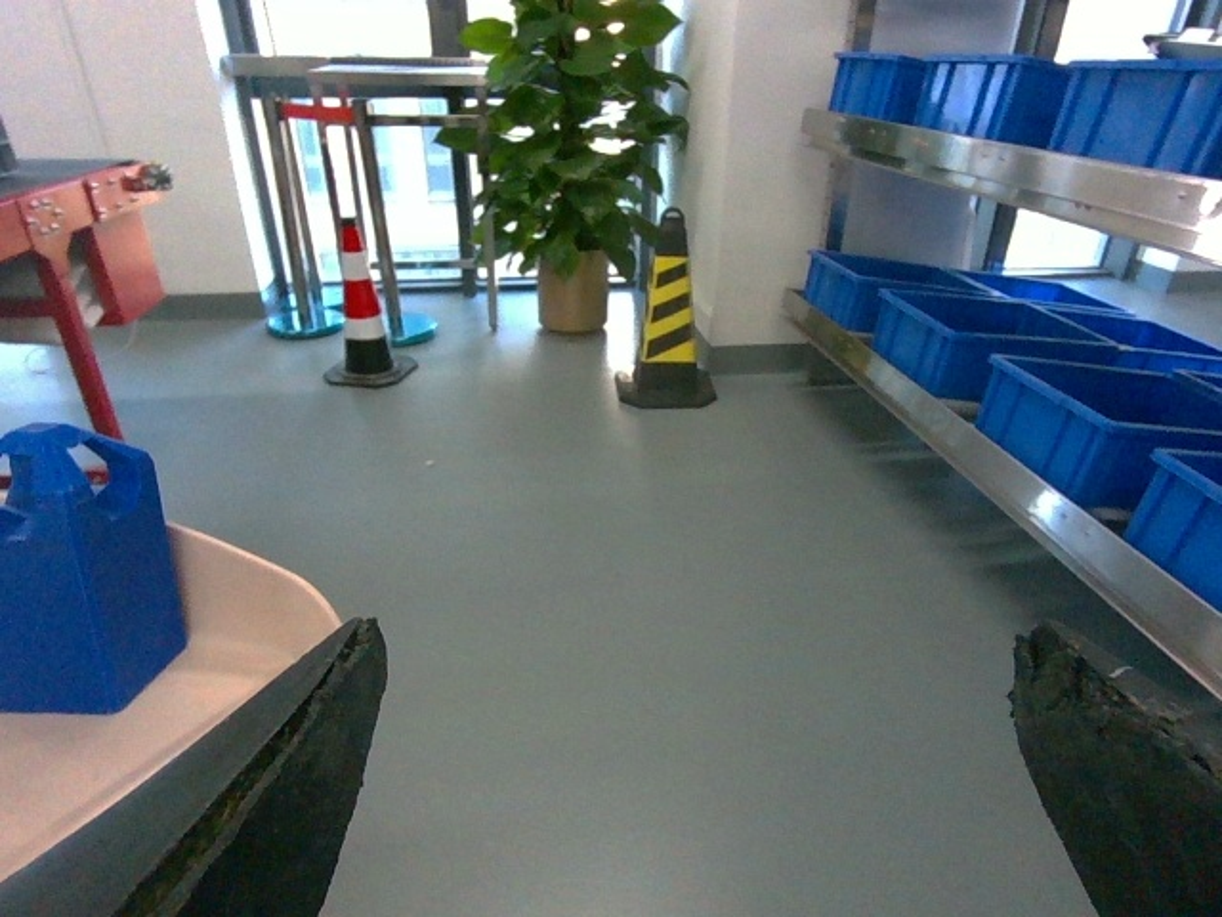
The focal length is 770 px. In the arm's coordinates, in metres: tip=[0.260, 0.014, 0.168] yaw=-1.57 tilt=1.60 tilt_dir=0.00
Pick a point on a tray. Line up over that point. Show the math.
Tray: pixel (170, 709)
Spot straight below the gripper: below the image
Error right in the image ≈ -0.161 m
Error up in the image ≈ 0.104 m
Image right, in the arm's axes = (cos(yaw), sin(yaw)) = (cos(-1.57), sin(-1.57)) = (0.001, -1.000)
Image up, in the arm's axes = (-sin(yaw), cos(yaw)) = (1.000, 0.001)
Move = error right · image right + error up · image up = -0.161 · (0.001, -1.000) + 0.104 · (1.000, 0.001) = (0.104, 0.161) m
Target = tip + move = (0.260, 0.014) + (0.104, 0.161) = (0.364, 0.175) m
Length of the move = √(0.104² + 0.161²) = 0.192 m
Lined up before the move (within 0.02 m)? 0.192 ≥ 0.02, so no
